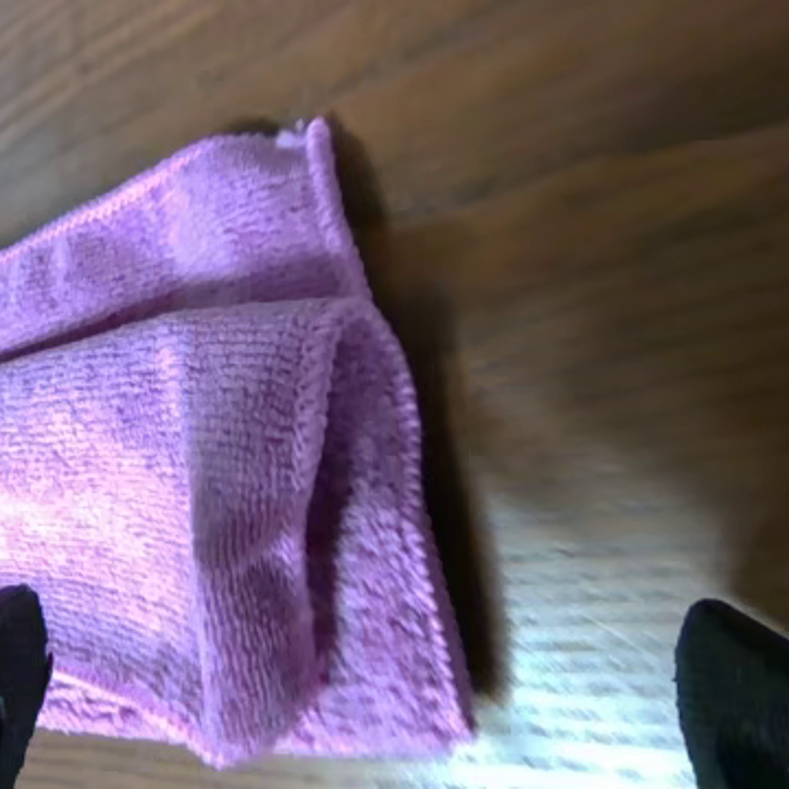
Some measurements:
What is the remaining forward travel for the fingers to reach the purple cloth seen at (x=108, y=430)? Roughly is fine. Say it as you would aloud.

fifty millimetres

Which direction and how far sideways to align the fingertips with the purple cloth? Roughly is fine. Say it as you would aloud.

left by forty-eight millimetres

